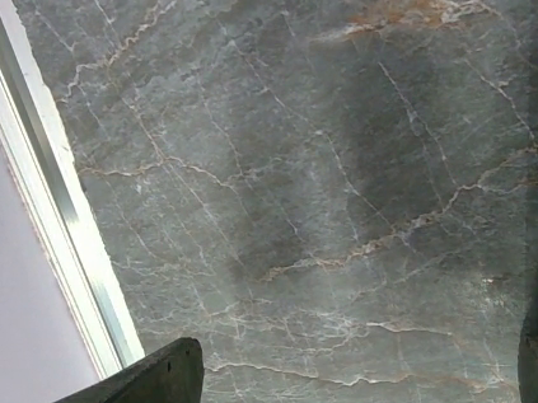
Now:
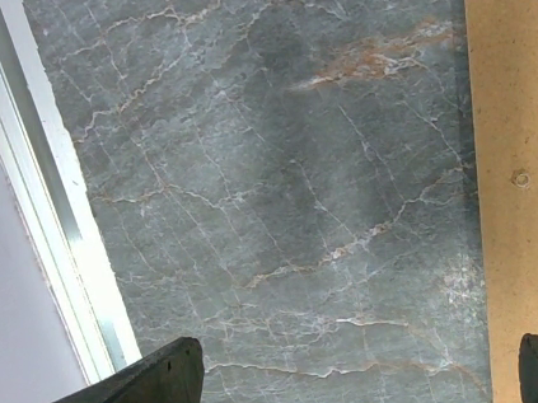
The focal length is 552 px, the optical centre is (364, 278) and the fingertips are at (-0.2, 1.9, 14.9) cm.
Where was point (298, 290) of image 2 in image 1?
[322, 287]
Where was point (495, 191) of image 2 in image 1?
out of view
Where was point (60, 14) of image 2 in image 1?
out of view
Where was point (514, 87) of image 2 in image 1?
out of view
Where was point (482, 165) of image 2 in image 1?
out of view
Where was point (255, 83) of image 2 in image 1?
[273, 31]
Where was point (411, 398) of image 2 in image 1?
out of view
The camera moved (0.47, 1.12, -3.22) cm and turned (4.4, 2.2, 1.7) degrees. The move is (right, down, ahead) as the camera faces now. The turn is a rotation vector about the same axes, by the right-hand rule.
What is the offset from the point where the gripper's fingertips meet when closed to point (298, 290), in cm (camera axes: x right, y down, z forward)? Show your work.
Match in image 1: (322, 287)
Lens distortion: small
With the camera's turn undone = (322, 287) rotated by (-4.4, -2.2, -1.7) degrees = (301, 331)
Parallax in y = 331 - 290 = 41 px
Pixels from centre = 331 - 278 = 53 px
Depth = (focal length * move down - pixels from centre * move ahead) / parallax = (552 * 1.12 - 53 * (-3.22)) / 41 = (618.24 - (-170.66)) / 41 = 788.9 / 41 = 19.2 cm
Right of the camera = (x - centre x) * depth / focal length = (298 - 364) * 19.2 / 552 = -2.3 cm
Down from the camera = (y - centre y) * depth / focal length = (290 - 278) * 19.2 / 552 = 0.4 cm
From the fingertips = (right, down, depth) - fingertips = (-2.3, 0.4, 19.2) - (-0.2, 1.9, 14.9) = (-2.1, -1.5, 4.3) cm
Between the fingers? no
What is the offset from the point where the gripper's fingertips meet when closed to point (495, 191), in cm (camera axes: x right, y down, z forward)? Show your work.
Match in image 1: out of view, so can't triangulate
Depth ~ 15.9 cm
Right of the camera = (x - centre x) * depth / focal length = (495 - 364) * 15.9 / 552 = 3.8 cm
Down from the camera = (y - centre y) * depth / focal length = (191 - 278) * 15.9 / 552 = -2.5 cm
From the fingertips = (right, down, depth) - fingertips = (3.8, -2.5, 15.9) - (-0.2, 1.9, 14.9) = (4.0, -4.4, 1.0) cm
Between the fingers? no
